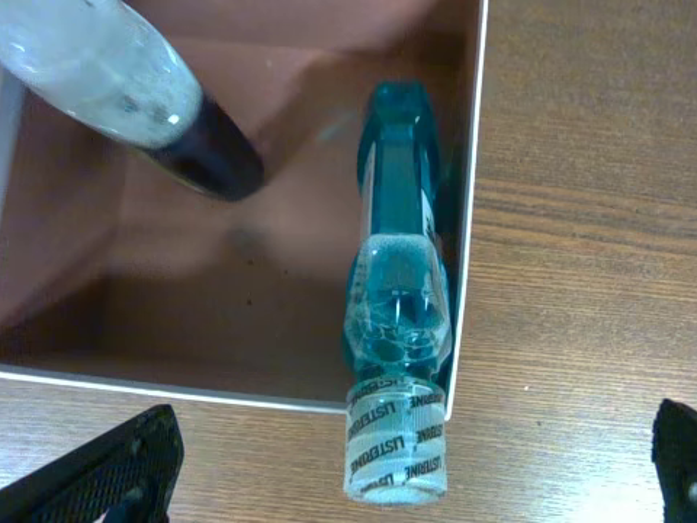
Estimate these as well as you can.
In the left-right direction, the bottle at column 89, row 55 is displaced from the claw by 104mm to the left.
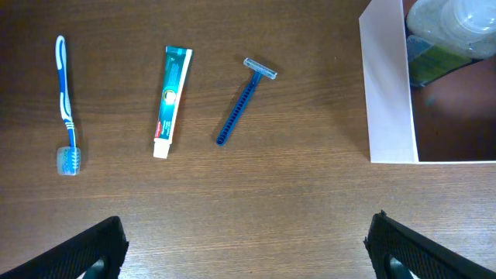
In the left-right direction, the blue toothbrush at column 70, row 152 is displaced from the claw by 226mm to the left.
